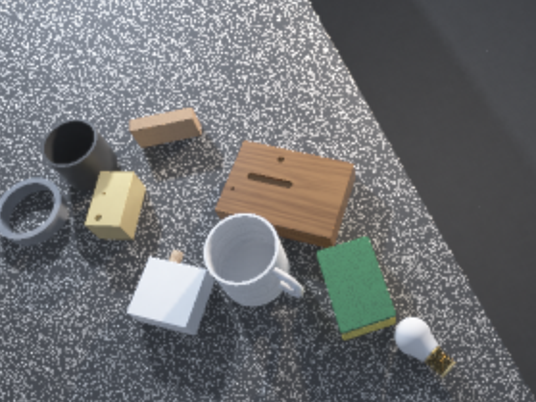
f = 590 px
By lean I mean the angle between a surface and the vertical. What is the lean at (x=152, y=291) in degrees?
90

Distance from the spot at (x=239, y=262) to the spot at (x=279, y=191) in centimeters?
10.5

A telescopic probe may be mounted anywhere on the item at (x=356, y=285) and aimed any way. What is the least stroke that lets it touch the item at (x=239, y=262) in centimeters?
2.7

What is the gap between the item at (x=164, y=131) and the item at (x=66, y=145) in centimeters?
3.6

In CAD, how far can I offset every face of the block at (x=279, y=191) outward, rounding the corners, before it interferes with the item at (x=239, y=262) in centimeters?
1.1

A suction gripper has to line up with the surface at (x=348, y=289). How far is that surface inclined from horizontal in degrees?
0

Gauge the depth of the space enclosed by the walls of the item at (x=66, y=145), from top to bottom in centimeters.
6.8

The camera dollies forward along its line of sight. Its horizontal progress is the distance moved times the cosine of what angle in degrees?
62

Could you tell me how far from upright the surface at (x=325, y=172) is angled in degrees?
90

